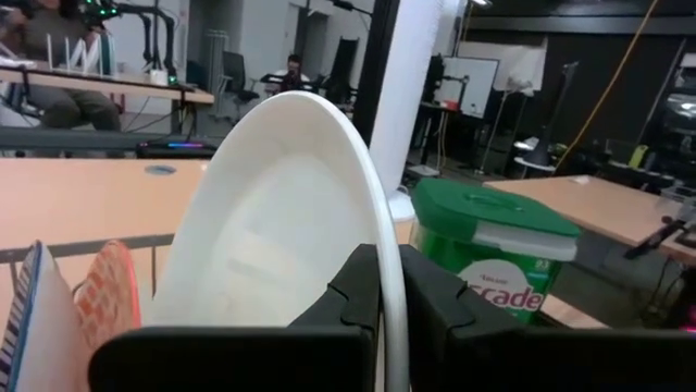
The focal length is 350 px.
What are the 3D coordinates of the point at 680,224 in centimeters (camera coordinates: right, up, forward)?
(161.3, -12.4, 171.1)

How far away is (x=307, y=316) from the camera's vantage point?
0.204ft

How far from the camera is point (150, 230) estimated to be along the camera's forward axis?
604 mm

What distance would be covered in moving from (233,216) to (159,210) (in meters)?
0.551

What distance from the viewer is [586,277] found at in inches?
103.59

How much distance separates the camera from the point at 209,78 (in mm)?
4697

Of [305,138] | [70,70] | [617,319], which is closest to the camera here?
[305,138]

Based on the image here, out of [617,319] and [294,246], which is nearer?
[294,246]

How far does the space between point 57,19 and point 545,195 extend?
2.880 m

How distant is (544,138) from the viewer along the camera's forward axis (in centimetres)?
337.9

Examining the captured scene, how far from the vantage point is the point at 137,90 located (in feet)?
6.243

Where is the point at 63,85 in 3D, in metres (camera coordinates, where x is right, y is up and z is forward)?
(-1.401, 0.555, 1.694)

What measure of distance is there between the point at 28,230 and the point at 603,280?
320.8cm

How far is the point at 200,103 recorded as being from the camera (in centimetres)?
220.9

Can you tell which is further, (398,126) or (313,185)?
(398,126)

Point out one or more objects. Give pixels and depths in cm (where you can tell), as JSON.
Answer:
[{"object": "orange-and-white patterned plate", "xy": [109, 290]}, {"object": "round white plate", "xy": [285, 218], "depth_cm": 19.4}]

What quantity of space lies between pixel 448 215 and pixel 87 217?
23.87 inches

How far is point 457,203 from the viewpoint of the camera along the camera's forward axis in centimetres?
37.3
